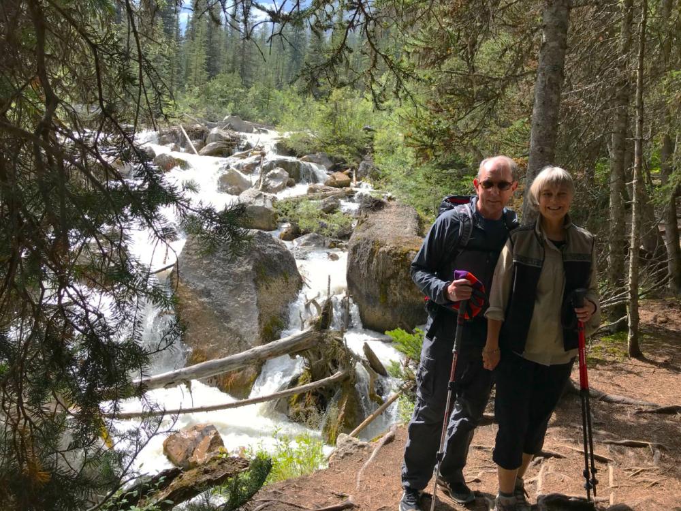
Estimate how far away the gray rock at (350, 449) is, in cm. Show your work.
Opposite edges: (327, 462), (369, 442)
True size ≈ 41.0 cm
Size in the image = sqrt((369 - 327)^2 + (462 - 442)^2) = 47 px
Focal length ≈ 510 px
Distance from the camera = focal length * true size / size in the image = 510 * 41.0 / 47 = 444.9 cm
